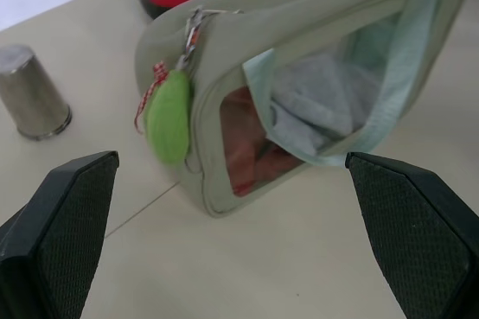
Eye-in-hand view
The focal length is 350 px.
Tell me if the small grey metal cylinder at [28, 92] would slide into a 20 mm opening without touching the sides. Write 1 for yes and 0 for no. 0
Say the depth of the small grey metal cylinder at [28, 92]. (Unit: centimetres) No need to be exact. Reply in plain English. The camera is separated from the small grey metal cylinder at [28, 92] by 34 cm.
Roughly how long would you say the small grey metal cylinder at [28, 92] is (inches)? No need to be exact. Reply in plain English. In real life, the small grey metal cylinder at [28, 92] is about 4 in long.
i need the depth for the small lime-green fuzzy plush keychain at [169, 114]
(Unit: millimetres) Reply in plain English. The camera sees the small lime-green fuzzy plush keychain at [169, 114] at a depth of 195 mm.
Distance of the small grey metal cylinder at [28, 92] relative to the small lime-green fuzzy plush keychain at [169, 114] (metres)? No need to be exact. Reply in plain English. The actual distance between the small lime-green fuzzy plush keychain at [169, 114] and the small grey metal cylinder at [28, 92] is close to 0.22 m.
